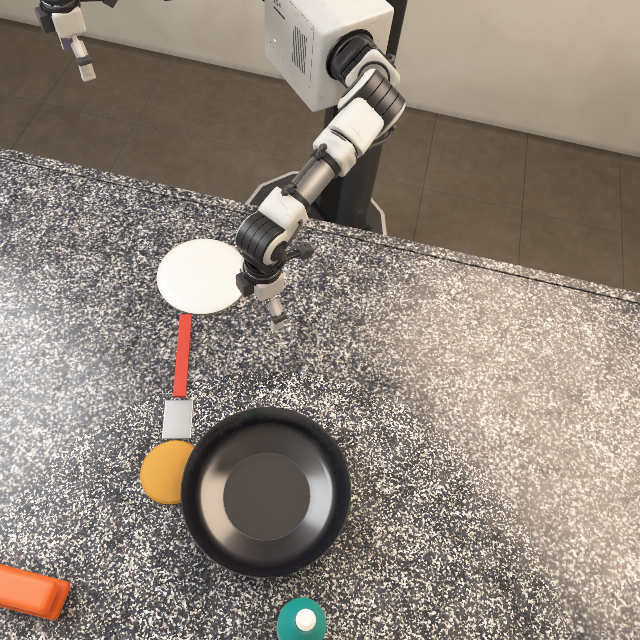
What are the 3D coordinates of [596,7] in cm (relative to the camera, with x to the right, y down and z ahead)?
(108.9, -123.1, 240.6)

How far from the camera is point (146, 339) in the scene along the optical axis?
127.6cm

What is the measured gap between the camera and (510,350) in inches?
52.42

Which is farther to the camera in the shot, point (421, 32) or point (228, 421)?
point (421, 32)

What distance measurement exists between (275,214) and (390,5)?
0.730 meters

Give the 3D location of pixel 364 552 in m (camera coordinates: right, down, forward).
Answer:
(0.080, 0.419, 1.101)

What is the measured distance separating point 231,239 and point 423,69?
182.3 cm

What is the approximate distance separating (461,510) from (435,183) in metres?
1.909

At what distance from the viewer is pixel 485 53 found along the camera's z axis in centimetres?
267.4

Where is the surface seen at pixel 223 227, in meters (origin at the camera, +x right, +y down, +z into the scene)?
(-0.227, -0.217, 1.435)

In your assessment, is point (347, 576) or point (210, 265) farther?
point (210, 265)

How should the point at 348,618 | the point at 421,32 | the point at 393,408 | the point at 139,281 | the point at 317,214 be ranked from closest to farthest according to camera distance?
the point at 348,618, the point at 393,408, the point at 139,281, the point at 317,214, the point at 421,32

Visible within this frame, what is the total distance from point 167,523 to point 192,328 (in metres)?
0.401

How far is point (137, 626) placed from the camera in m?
1.015

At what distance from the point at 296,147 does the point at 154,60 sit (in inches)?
35.17

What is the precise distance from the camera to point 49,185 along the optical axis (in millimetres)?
1457

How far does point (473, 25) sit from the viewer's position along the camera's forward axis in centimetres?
257.9

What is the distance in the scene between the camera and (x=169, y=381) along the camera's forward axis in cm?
123.4

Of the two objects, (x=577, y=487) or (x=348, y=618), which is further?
(x=577, y=487)

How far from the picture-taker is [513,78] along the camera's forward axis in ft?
9.012

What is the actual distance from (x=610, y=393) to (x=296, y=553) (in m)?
0.742

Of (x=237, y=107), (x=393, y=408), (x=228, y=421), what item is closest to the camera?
(x=228, y=421)

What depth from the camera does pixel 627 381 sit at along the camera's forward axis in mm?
1316
